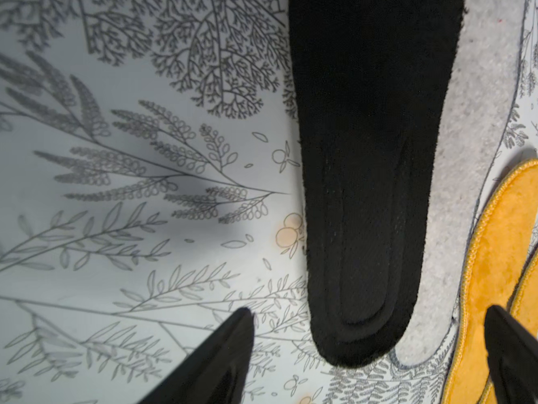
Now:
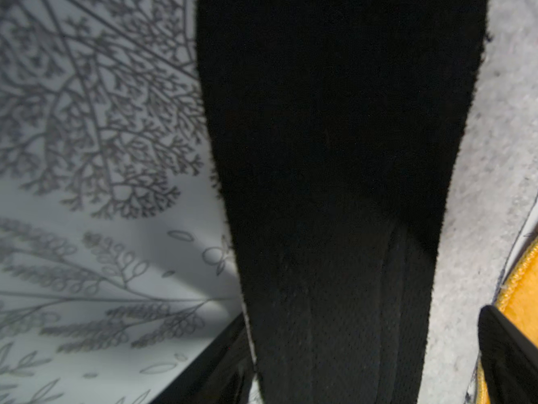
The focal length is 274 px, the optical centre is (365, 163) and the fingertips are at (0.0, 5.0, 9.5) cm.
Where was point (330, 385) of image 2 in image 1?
[353, 276]
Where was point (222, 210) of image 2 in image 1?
[288, 121]
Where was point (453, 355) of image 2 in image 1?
[442, 270]
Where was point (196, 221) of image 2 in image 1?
[270, 127]
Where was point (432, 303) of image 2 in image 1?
[427, 220]
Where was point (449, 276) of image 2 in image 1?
[439, 198]
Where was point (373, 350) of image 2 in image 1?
[384, 249]
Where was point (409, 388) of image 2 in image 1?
[410, 288]
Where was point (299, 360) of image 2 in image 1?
[333, 250]
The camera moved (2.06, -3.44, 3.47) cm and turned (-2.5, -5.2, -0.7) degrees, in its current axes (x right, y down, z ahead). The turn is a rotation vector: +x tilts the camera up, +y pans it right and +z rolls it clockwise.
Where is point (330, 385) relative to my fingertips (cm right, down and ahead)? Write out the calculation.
Match in image 1: (353, 276)
Lens distortion: small
Corrected for the turn = (353, 276) rotated by (2.5, 5.2, 0.7) degrees = (377, 262)
Disparity in y = 262 − 385 = -123 px
Pixels from centre = 262 − 163 = 99 px
Depth = (focal length × move down − pixels from centre × move ahead) ÷ disparity = (274 × (-3.44) − 99 × 3.47) ÷ (-123) = (-942.56 − 343.53) ÷ (-123) = -1286.09 ÷ (-123) = 10.5 cm
Right of the camera ≈ -1.4 cm
Down from the camera ≈ 8.0 cm
From the fingertips = (right, down, depth) − fingertips = (-1.4, 8.0, 10.5) − (0.0, 5.0, 9.5) = (-1.4, 3.0, 1.0) cm
Between the fingers? no
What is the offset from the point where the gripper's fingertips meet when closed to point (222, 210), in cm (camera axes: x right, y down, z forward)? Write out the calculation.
Match in image 1: (288, 121)
Lens distortion: small
Corrected for the turn = (288, 121) rotated by (2.5, 5.2, 0.7) degrees = (314, 109)
Disparity in y = 109 − 210 = -101 px
Pixels from centre = 109 − 163 = -54 px
Depth = (focal length × move down − pixels from centre × move ahead) ÷ disparity = (274 × (-3.44) − (-54) × 3.47) ÷ (-101) = (-942.56 − (-187.38)) ÷ (-101) = -755.18 ÷ (-101) = 7.5 cm
Right of the camera = (x − centre x) × depth ÷ focal length = (222 − 365) × 7.5 ÷ 274 = -3.9 cm
Down from the camera = (y − centre y) × depth ÷ focal length = (210 − 163) × 7.5 ÷ 274 = 1.3 cm
From the fingertips = (right, down, depth) − fingertips = (-3.9, 1.3, 7.5) − (0.0, 5.0, 9.5) = (-3.9, -3.7, -2.0) cm
Between the fingers? no
